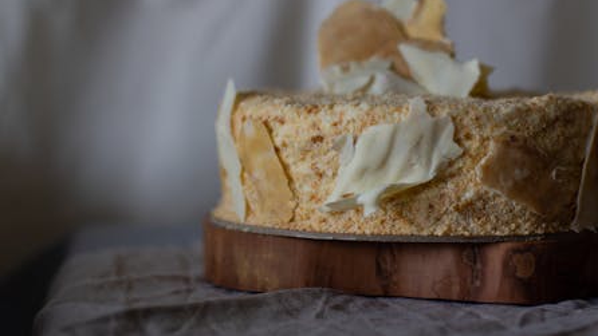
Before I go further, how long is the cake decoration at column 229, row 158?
Approximately 7.3 centimeters.

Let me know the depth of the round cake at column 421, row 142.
About 66.2 centimeters from the camera.

